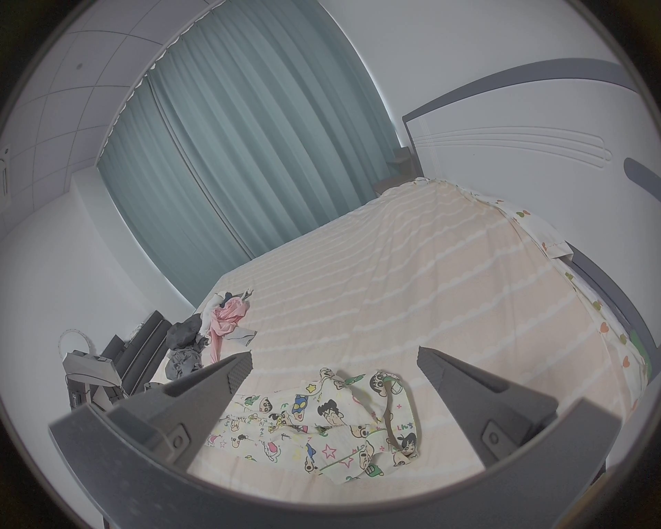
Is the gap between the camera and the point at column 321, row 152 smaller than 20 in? no
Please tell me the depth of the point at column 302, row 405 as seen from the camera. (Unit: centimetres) approx. 29.6 cm
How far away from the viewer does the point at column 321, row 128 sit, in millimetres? approx. 1173 mm
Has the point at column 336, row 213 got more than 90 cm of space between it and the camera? yes
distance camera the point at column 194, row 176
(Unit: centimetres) approx. 134.7 cm
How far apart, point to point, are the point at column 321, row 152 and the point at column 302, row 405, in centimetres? approx. 152.3 cm
